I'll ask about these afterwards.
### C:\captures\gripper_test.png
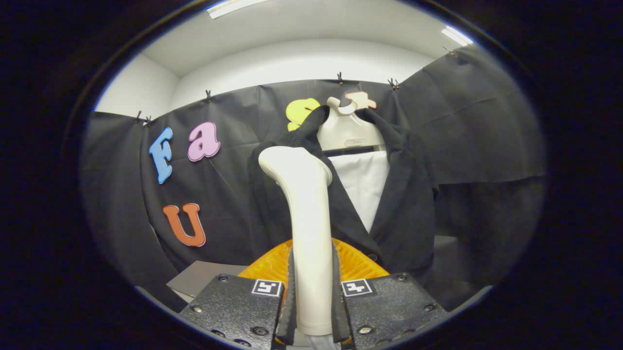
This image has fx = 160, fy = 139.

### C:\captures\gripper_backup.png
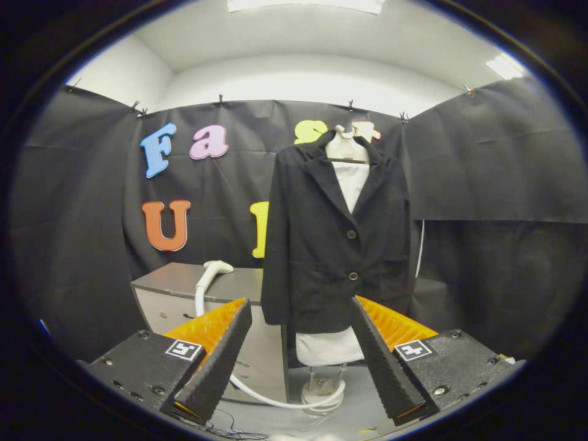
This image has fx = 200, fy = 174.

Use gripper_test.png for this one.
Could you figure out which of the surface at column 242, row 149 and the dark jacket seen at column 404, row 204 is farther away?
surface at column 242, row 149
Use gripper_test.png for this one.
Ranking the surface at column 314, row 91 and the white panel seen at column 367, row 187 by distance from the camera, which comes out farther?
surface at column 314, row 91
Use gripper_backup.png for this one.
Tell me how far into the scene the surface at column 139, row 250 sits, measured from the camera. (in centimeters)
82.0
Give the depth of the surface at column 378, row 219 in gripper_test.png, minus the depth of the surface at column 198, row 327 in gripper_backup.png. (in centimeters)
15.1
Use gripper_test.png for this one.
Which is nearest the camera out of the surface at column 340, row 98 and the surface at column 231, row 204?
surface at column 231, row 204
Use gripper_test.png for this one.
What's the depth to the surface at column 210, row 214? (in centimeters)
63.5
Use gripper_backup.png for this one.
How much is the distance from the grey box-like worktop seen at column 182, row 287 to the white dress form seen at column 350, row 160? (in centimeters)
67.7
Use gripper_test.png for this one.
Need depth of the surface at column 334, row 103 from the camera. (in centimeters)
29.6
